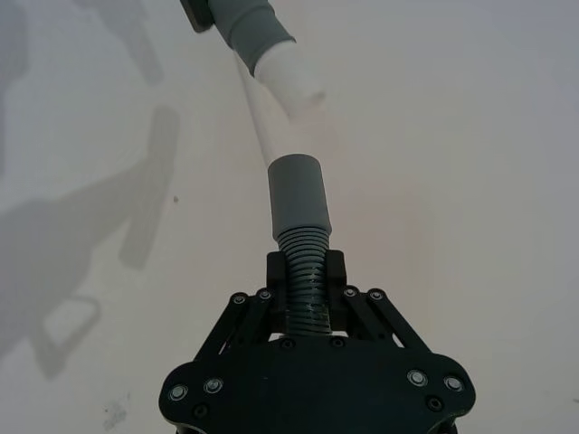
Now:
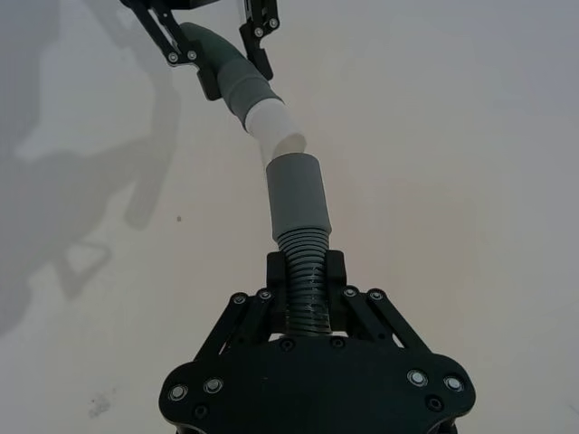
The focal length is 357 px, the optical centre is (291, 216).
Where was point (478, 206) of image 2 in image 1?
[498, 150]
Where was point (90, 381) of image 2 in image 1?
[98, 390]
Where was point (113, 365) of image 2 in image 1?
[123, 369]
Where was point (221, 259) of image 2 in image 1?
[226, 240]
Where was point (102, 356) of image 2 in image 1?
[109, 360]
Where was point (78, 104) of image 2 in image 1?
[41, 73]
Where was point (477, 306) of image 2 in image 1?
[507, 258]
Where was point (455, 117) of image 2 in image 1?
[464, 55]
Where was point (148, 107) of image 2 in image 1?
[125, 75]
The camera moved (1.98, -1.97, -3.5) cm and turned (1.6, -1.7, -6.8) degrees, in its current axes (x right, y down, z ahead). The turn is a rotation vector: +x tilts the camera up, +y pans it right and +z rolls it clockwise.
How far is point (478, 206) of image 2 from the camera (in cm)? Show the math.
In image 1: (498, 150)
Lens distortion: small
Corrected for the turn = (498, 150) rotated by (-1.6, 1.7, 6.8) degrees = (517, 185)
Shift in x = 517 - 478 = 39 px
Pixels from centre = 517 - 291 = 226 px
Depth = (focal length * move right - pixels from centre * move ahead) / shift = (357 * 1.98 - 226 * (-3.5)) / 39 = (706.86 - (-791)) / 39 = 1497.86 / 39 = 38.4 cm
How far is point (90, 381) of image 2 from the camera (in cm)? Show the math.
In image 1: (98, 390)
Lens distortion: small
Corrected for the turn = (98, 390) rotated by (-1.6, 1.7, 6.8) degrees = (89, 376)
Shift in y = 376 - 381 = -5 px, too small to triangulate
Depth by eye: about 26.1 cm
